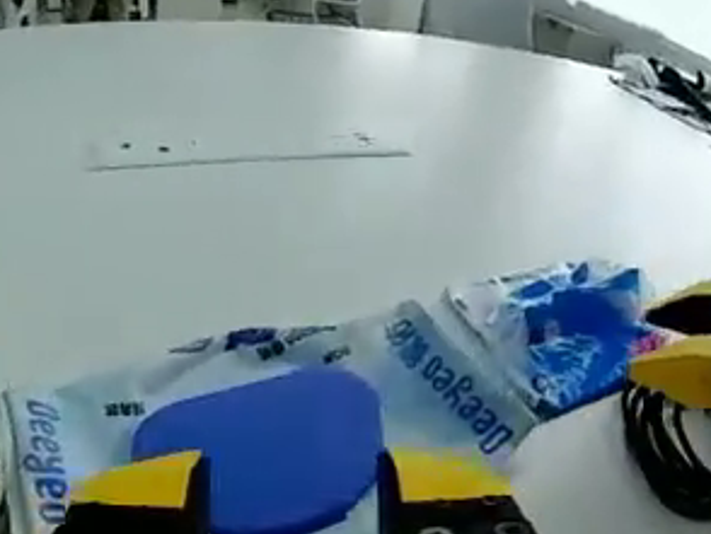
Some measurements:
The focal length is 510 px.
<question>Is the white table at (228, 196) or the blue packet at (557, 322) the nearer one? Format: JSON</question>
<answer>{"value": "blue packet"}</answer>
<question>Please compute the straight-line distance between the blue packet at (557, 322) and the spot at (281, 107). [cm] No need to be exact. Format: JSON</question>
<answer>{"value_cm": 38}</answer>
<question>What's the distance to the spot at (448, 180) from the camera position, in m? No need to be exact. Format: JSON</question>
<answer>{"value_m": 0.46}</answer>
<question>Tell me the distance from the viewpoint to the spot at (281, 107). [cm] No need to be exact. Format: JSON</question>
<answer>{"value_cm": 53}</answer>
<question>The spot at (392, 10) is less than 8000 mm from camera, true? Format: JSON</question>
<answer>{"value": true}</answer>
